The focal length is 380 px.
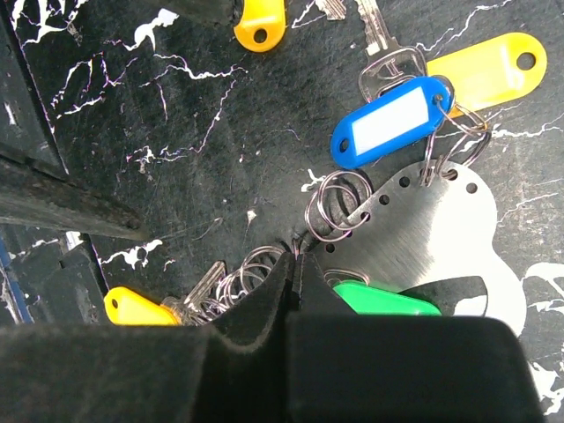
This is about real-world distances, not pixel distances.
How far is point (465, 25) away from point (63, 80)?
19.2 centimetres

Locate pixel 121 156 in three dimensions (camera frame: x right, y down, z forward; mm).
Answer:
(-80, -27, 198)

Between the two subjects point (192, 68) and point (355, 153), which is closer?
point (355, 153)

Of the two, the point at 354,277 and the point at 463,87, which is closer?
the point at 463,87

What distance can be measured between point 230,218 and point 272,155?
36 mm

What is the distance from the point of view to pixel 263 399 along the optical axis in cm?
5.7

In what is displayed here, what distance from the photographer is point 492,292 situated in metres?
0.137

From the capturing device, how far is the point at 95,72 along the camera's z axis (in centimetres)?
19.7

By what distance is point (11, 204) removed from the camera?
2.56 inches

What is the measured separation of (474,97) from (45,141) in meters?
0.217

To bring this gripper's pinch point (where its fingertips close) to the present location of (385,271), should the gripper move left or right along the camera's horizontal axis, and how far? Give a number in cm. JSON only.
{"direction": "right", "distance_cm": 3.7}

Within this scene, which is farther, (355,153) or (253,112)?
(253,112)

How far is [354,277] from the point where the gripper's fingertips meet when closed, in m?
0.027

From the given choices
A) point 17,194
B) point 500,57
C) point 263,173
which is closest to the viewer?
point 17,194

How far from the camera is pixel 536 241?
0.130 metres

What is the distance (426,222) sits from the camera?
0.143 metres

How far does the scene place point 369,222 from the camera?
152mm

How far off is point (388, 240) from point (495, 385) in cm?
12.4

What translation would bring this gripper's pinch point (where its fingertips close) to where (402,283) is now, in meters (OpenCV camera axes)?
(0.043, 0.010, 0.001)

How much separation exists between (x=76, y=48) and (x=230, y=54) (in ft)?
0.288

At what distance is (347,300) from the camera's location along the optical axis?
5.94 inches

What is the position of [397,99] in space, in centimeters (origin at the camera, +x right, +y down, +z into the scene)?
(4.0, -3.9, 13.1)

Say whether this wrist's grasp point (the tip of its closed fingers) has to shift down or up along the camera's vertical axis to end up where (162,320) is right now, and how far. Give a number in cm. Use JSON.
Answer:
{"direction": "down", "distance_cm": 3.6}

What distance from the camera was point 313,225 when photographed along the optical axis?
6.40 inches

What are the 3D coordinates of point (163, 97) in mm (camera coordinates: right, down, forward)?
(-55, -53, 183)

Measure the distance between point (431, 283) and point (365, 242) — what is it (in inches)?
1.20

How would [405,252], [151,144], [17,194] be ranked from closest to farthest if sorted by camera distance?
[17,194], [405,252], [151,144]
